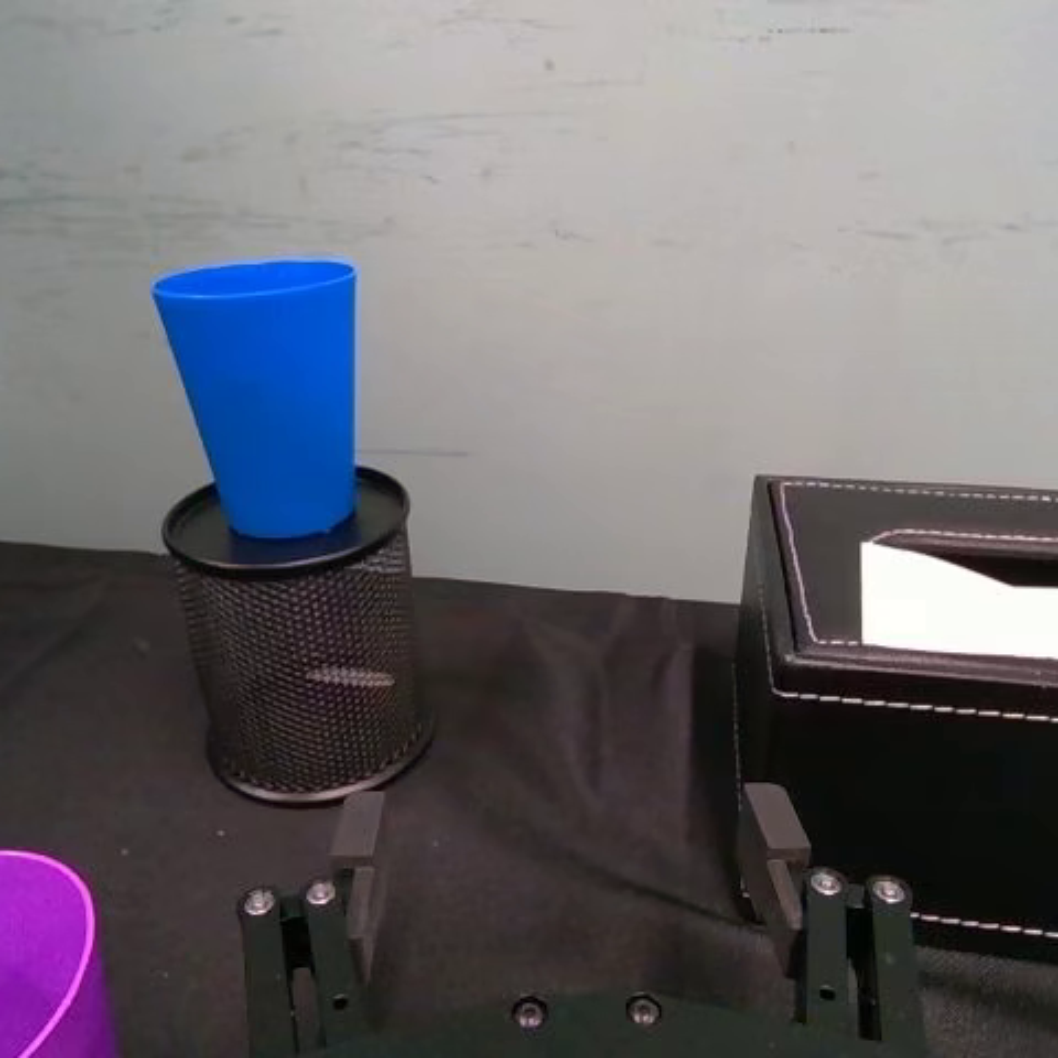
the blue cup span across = 2.0 inches
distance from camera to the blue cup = 9.8 inches
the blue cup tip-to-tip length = 3.7 inches
